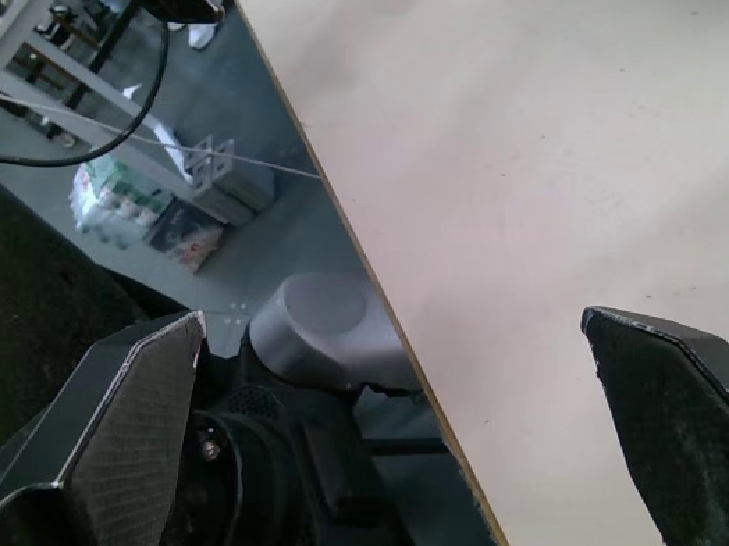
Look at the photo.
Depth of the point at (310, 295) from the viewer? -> 40.6 cm or so.
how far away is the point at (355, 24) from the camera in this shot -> Roughly 29.9 cm.
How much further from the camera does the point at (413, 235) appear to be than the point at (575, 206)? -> Depth difference is 4.1 cm.
